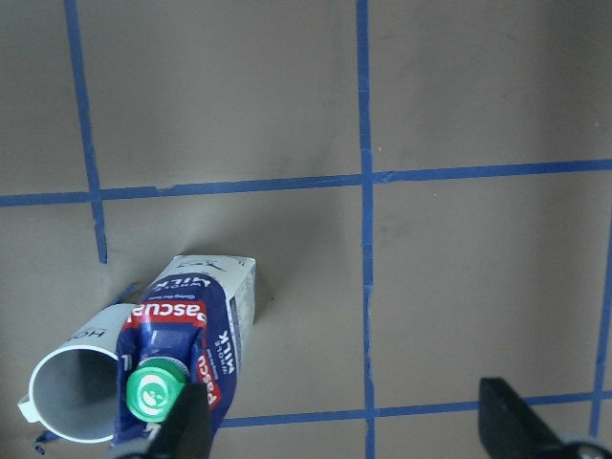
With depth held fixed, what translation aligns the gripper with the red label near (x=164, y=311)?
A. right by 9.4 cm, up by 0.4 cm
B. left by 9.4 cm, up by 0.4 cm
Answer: B.
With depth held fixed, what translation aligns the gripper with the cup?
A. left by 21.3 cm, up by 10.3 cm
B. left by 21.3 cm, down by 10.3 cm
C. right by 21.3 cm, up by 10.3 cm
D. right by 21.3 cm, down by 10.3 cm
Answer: B.
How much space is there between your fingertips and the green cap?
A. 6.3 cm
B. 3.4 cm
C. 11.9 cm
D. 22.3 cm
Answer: C.
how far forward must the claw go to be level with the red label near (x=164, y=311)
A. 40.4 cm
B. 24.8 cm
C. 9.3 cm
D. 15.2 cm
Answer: C.
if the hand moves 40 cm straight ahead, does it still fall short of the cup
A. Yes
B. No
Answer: B.
